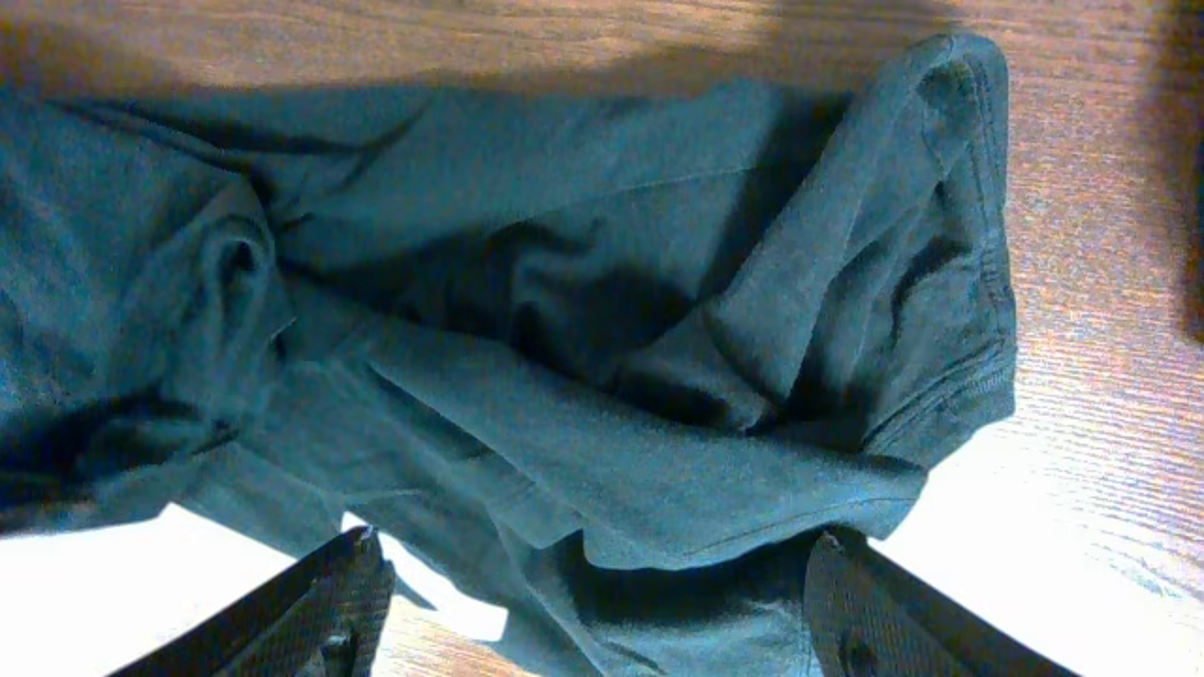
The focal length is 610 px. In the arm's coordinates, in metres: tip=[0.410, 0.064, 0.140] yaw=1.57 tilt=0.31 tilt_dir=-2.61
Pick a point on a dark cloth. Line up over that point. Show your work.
Dark cloth: pixel (595, 335)
Spot straight below the gripper: (648, 401)
Offset right in the image: about -0.020 m
Offset up in the image: about 0.017 m
Image right, in the arm's axes = (cos(yaw), sin(yaw)) = (cos(1.57), sin(1.57)) = (0.001, 1.000)
Image up, in the arm's axes = (-sin(yaw), cos(yaw)) = (-1.000, 0.001)
Move = offset right * image right + offset up * image up = -0.020 * (0.001, 1.000) + 0.017 * (-1.000, 0.001) = (-0.017, -0.020) m
Goal = tip + move = (0.410, 0.064) + (-0.017, -0.020) = (0.393, 0.044) m
Length of the move = sqrt((-0.017)^2 + (-0.020)^2) = 0.026 m
Already lined up (within 0.02 m)? 0.026 >= 0.02, so no
